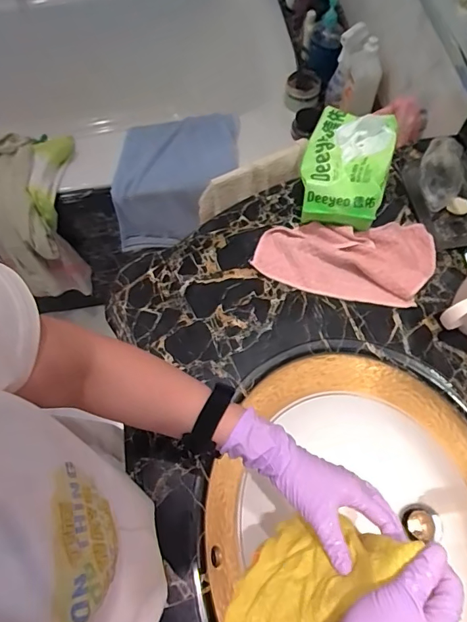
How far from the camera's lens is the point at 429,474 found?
654 mm

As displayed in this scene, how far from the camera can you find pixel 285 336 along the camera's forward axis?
0.61 meters

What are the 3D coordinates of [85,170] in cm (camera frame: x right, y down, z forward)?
(-36.6, -34.6, 109.2)

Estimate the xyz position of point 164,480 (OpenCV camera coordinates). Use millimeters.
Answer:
(-84, 208, 524)

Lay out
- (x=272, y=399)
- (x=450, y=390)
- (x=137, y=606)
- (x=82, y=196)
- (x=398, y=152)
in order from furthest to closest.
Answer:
(x=82, y=196) → (x=398, y=152) → (x=272, y=399) → (x=450, y=390) → (x=137, y=606)

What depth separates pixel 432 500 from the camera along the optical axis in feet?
2.12

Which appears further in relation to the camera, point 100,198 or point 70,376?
point 100,198

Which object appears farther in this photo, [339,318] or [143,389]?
[339,318]

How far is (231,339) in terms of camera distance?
1.992ft

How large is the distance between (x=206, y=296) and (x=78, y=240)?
783 mm

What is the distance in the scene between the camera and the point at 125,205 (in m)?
1.12

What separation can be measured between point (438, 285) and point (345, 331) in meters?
0.16

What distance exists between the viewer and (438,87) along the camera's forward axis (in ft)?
2.93

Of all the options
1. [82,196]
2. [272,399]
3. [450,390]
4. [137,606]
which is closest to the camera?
[137,606]

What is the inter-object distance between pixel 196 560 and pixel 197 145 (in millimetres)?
942

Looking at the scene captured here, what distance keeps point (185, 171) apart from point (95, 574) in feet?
3.29

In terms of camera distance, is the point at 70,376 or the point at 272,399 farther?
the point at 272,399

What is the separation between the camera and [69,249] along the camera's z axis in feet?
3.98

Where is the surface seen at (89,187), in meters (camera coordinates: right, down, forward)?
(-0.360, -0.306, 1.099)

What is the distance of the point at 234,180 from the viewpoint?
0.79 m

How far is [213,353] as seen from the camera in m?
0.60

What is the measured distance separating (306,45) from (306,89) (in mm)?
150

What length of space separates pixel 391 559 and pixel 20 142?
4.064 ft
